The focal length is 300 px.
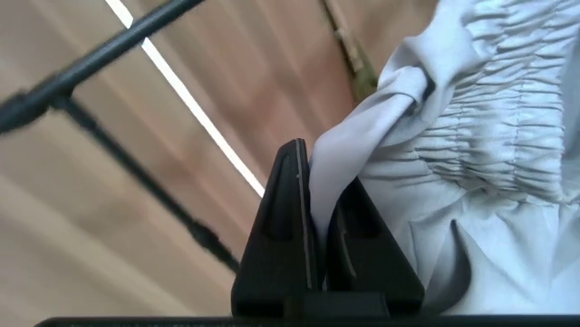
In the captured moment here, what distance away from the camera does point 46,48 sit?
0.492 meters

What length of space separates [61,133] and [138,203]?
8.05 inches

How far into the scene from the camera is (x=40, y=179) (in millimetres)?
571

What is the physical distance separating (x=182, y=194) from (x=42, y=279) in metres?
0.361

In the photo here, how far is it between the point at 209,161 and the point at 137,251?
0.960ft

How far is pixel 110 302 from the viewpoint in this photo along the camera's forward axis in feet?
2.453

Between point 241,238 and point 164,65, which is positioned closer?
point 164,65

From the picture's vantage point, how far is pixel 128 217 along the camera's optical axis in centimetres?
67.1

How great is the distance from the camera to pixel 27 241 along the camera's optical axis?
23.95 inches

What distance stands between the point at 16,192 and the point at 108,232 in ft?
0.614

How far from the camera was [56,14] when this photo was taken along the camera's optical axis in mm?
474

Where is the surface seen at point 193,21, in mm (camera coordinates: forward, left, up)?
(555, 182, 273)

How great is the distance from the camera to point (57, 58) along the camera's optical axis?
19.80 inches

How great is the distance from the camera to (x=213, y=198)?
0.727 meters

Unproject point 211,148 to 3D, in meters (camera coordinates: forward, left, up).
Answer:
(0.667, 0.175, 0.037)

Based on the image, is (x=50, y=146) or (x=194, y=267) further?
(x=194, y=267)

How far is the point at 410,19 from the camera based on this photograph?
2.386 ft

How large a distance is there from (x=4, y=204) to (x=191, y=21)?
19.99 inches

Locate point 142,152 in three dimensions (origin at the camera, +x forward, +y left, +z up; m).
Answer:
(0.625, 0.312, 0.027)

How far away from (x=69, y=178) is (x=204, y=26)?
1.346ft
